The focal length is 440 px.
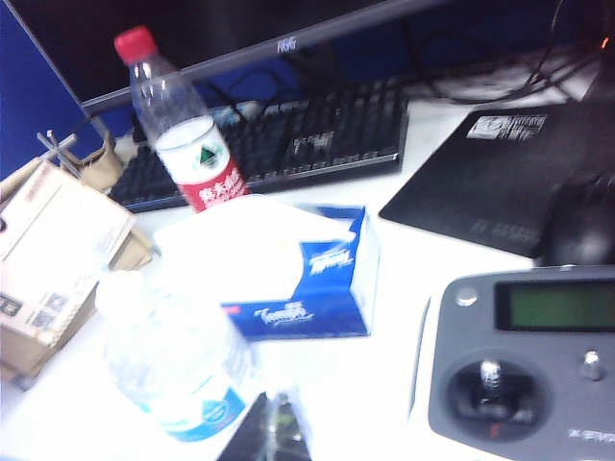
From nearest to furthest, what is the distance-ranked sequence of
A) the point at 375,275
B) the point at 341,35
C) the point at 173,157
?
1. the point at 375,275
2. the point at 173,157
3. the point at 341,35

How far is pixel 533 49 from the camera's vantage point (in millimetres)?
571

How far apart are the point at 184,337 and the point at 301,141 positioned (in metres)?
0.317

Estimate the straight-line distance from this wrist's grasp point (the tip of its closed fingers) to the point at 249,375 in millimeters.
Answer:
239

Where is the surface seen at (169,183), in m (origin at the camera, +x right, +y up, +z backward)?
(-0.190, 0.060, -0.581)

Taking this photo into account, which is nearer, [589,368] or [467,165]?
[589,368]

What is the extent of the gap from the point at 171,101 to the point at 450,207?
0.274 meters

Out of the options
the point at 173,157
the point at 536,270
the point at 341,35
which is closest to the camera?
the point at 536,270

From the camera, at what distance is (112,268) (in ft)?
1.612

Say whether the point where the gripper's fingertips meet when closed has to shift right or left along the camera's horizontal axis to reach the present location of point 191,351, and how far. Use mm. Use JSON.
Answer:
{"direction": "left", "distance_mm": 68}

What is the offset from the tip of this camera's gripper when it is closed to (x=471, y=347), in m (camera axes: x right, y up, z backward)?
(0.097, -0.029, -0.149)

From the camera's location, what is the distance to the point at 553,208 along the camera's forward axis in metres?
0.339

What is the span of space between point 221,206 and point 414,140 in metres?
0.279

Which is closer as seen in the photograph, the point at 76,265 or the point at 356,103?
the point at 76,265

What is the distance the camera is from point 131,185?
2.038 ft

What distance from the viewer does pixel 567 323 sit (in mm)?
237

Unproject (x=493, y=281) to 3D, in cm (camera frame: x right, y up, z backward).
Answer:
(11.6, -3.4, -28.1)

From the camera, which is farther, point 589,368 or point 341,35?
point 341,35

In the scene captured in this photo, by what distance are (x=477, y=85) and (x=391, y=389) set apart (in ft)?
1.387

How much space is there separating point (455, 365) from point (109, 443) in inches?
10.96

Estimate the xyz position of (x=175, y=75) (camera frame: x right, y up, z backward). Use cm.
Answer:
(-12.5, 14.0, -39.9)

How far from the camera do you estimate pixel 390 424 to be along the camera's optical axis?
0.280 m

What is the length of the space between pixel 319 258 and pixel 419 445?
151 millimetres

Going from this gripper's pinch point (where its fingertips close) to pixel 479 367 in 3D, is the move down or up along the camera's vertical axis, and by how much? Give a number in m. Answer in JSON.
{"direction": "down", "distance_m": 0.036}

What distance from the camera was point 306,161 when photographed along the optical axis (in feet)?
1.653

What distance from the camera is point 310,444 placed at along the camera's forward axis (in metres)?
0.289

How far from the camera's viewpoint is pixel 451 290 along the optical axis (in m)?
0.287
